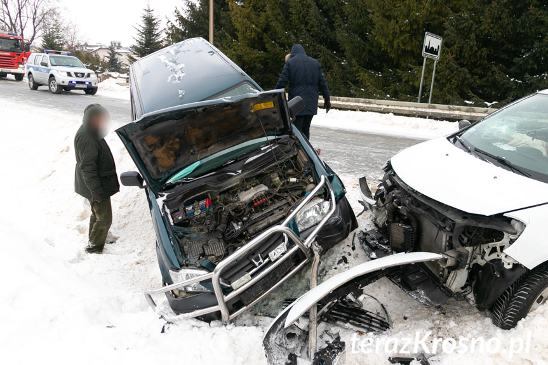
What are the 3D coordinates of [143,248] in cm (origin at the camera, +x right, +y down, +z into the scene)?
(-177, 89, 460)

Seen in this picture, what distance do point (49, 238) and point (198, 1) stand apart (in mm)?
20238

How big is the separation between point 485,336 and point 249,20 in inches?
694

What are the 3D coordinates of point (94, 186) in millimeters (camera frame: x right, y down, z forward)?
(-2185, 54, 4145)

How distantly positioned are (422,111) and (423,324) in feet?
31.9

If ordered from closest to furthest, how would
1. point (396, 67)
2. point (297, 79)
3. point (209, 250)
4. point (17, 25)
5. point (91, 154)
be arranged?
1. point (209, 250)
2. point (91, 154)
3. point (297, 79)
4. point (396, 67)
5. point (17, 25)

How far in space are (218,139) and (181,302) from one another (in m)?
1.66

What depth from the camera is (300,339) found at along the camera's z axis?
2.43 metres

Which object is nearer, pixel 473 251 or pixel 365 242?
pixel 473 251

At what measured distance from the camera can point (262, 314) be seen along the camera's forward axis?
3.20 m

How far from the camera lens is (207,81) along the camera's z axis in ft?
13.6

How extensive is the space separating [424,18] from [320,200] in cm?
1207

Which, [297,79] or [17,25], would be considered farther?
[17,25]

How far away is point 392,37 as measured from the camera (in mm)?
12992

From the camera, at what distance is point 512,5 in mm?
10508

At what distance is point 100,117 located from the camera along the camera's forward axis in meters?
4.11

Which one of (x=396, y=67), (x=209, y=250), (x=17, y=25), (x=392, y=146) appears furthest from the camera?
(x=17, y=25)

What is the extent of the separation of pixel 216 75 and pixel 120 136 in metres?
1.72

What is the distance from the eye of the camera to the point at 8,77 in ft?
83.4

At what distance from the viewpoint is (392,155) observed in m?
7.07

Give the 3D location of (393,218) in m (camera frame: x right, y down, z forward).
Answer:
(1.11, 0.33, 3.15)

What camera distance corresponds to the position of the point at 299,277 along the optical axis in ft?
11.7

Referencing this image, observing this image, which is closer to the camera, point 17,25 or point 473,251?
point 473,251
